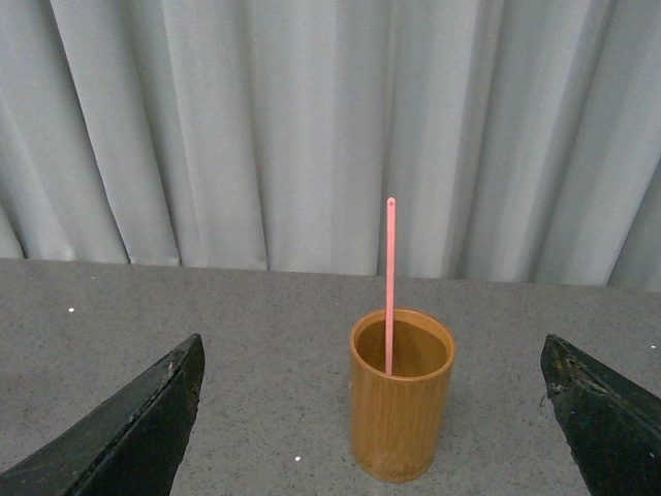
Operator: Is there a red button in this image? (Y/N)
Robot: N
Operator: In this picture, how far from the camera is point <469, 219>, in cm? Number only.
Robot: 63.0
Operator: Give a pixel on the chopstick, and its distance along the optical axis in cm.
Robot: <391, 280>, 34.9 cm
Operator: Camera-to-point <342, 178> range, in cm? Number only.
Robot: 55.9
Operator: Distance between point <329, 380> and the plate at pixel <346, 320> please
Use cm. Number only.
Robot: No plate in view
